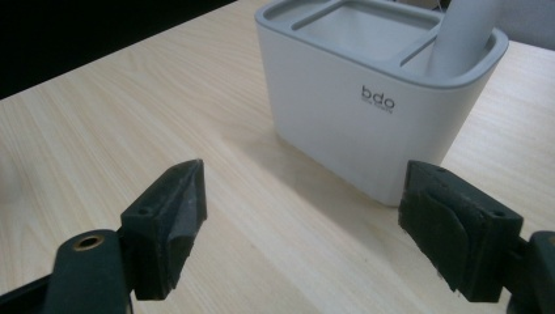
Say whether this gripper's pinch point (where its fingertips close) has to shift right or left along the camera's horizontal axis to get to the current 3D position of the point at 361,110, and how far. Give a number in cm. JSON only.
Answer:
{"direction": "right", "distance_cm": 4.2}

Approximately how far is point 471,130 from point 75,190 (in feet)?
1.211

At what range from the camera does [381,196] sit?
210 mm

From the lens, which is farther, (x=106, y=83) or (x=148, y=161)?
(x=106, y=83)

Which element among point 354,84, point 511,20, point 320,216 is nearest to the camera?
point 354,84

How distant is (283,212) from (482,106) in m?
0.231

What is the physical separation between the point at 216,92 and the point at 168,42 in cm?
17.1

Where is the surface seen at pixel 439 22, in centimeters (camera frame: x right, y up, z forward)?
(9.5, 7.8, 16.5)

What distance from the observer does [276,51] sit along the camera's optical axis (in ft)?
0.642

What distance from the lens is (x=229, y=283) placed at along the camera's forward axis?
191mm

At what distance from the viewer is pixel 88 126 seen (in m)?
0.316

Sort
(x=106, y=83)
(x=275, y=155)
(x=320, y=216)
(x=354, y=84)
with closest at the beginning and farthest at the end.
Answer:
(x=354, y=84) < (x=320, y=216) < (x=275, y=155) < (x=106, y=83)

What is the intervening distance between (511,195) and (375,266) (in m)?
0.124

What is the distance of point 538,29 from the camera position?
1442 mm

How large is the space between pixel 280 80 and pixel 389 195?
11.6 centimetres

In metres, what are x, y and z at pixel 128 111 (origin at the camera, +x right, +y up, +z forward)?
(-0.171, 0.052, 0.328)

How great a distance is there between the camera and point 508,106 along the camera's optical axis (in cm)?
28.1

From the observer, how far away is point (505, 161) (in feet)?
0.780

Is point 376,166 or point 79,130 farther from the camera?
point 79,130

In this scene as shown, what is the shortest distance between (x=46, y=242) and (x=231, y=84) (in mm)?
236

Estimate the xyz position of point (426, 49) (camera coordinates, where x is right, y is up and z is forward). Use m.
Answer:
(0.085, 0.061, 0.161)

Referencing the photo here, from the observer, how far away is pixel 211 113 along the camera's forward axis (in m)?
0.313

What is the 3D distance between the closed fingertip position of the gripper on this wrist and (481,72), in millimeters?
99

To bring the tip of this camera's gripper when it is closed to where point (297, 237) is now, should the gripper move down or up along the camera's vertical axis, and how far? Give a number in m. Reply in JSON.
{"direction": "down", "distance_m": 0.053}

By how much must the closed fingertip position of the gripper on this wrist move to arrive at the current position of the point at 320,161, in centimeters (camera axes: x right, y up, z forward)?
(2.8, 0.2, 13.0)

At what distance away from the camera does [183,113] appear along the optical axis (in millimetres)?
317
